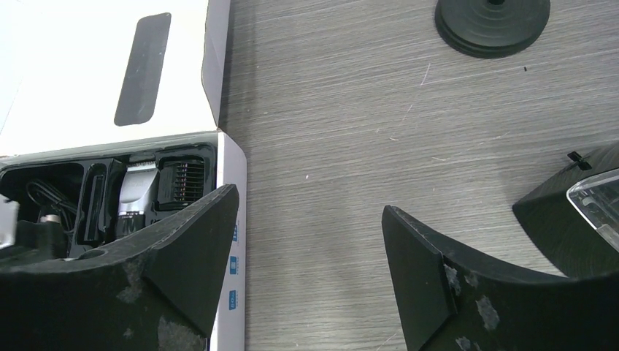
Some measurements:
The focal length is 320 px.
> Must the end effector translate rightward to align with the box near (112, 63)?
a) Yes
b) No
b) No
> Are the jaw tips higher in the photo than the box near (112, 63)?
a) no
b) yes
a) no
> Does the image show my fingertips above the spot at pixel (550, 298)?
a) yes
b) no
a) yes
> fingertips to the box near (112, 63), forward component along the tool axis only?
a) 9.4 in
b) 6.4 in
a) 9.4 in
